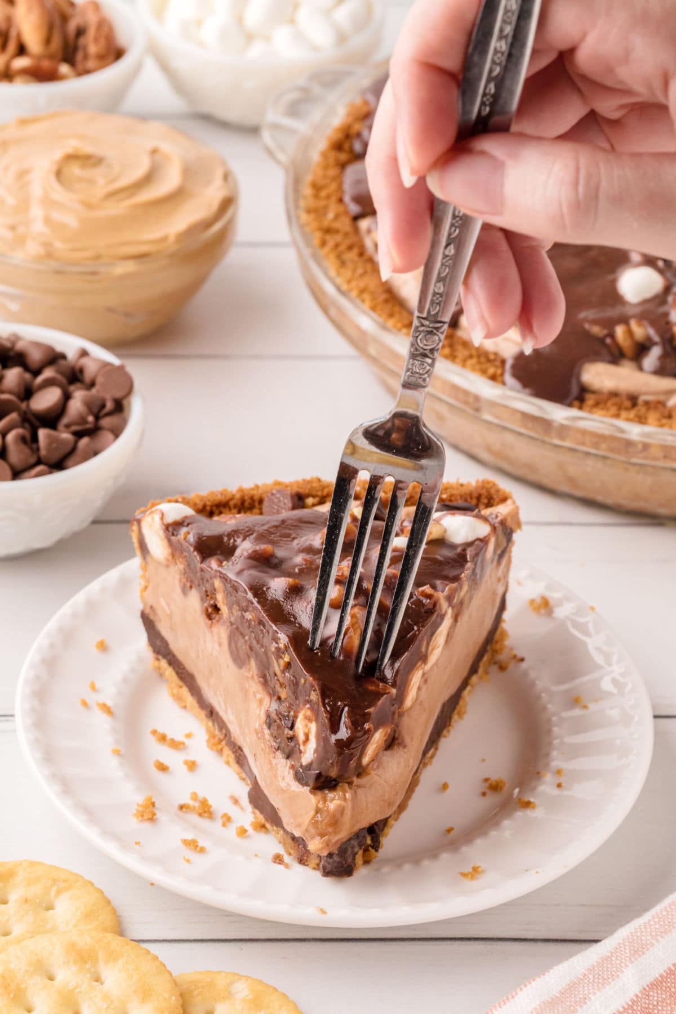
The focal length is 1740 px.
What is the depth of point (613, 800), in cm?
42.2
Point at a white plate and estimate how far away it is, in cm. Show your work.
Pixel: (418, 844)
Endpoints: (32, 763), (645, 773)
Apparent size = √((645 − 32)² + (773 − 763)²) = 613 px
Actual size ≈ 15.4 cm
Distance from the camera = focal length × actual size / apparent size = 1740 × 15.4 / 613 = 43.7 cm
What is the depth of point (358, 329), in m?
0.559
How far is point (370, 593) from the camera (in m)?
0.410
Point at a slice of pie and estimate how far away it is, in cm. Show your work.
Pixel: (305, 694)
Endpoints: (205, 497), (414, 786)
Apparent size = √((414 − 205)² + (786 − 497)²) = 357 px
Actual size ≈ 8.8 cm
Distance from the camera = focal length × actual size / apparent size = 1740 × 8.8 / 357 = 42.9 cm
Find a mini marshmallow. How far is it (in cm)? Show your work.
Pixel: (158, 528)
Endpoints: (151, 556), (171, 503)
Apparent size = √((171 − 151)² + (556 − 503)²) = 57 px
Actual size ≈ 1.5 cm
Distance from the camera = focal length × actual size / apparent size = 1740 × 1.5 / 57 = 45.8 cm
